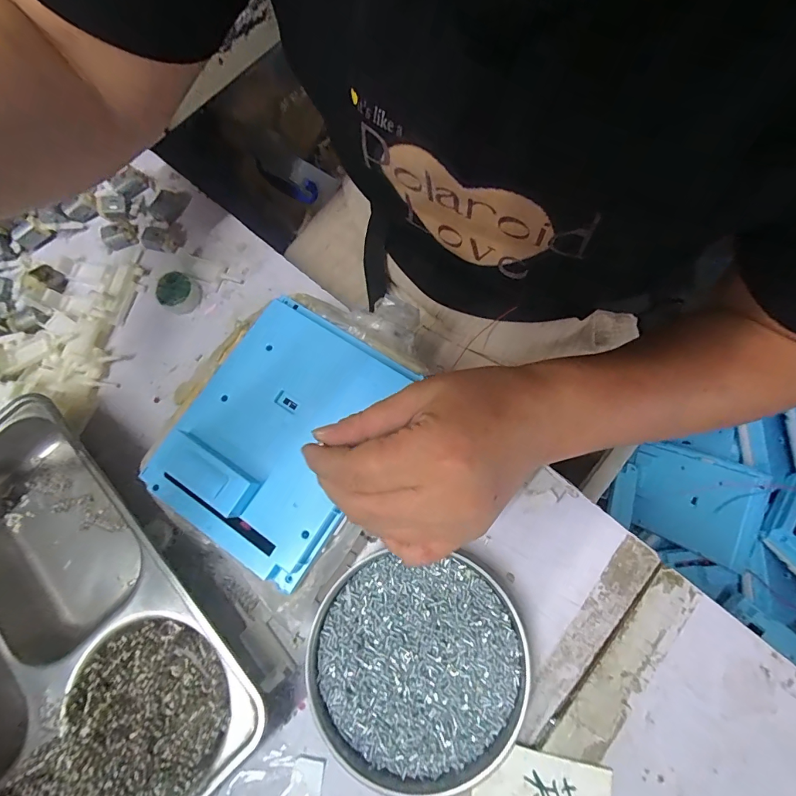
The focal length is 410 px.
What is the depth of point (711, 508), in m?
0.54
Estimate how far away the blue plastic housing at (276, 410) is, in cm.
26.5
